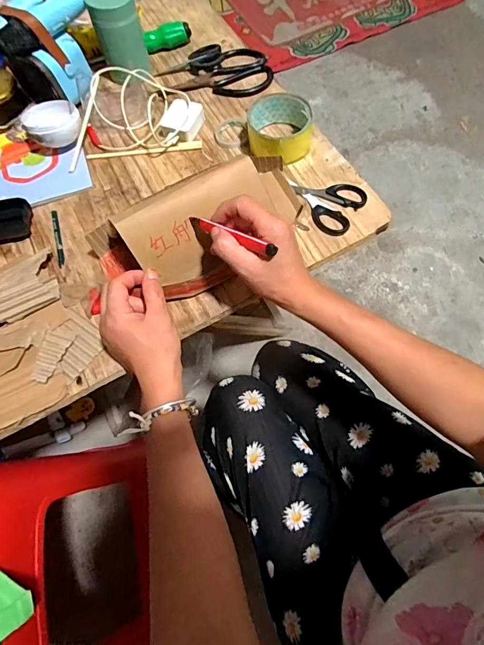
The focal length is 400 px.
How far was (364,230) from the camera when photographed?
0.482 meters

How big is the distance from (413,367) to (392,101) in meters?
1.301

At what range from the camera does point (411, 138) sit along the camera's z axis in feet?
4.170

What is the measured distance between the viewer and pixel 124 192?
0.539 metres

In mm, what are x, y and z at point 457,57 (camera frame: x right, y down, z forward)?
(833, -1023, 1435)

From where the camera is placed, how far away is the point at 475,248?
1084 millimetres

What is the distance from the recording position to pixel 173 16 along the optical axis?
0.694 meters

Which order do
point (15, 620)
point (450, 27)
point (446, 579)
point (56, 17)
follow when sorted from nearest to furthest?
1. point (446, 579)
2. point (15, 620)
3. point (56, 17)
4. point (450, 27)

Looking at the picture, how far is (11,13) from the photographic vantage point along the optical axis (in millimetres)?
505

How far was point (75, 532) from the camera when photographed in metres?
0.915

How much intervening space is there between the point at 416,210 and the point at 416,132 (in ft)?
1.130

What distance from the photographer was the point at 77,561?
90.2 centimetres

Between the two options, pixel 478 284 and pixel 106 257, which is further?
pixel 478 284

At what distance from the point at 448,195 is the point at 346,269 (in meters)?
0.417

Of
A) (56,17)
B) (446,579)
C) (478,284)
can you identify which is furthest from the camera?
(478,284)

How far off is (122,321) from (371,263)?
0.854 metres

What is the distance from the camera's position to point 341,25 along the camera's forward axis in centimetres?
151.8

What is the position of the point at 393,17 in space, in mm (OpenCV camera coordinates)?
(625, -1261, 1537)

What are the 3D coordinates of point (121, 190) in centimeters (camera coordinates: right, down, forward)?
(-16.3, -18.1, 54.1)

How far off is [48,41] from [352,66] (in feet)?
4.162

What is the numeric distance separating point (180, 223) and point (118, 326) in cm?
12.7

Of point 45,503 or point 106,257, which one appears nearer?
point 106,257

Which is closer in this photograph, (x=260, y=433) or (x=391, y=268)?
(x=260, y=433)
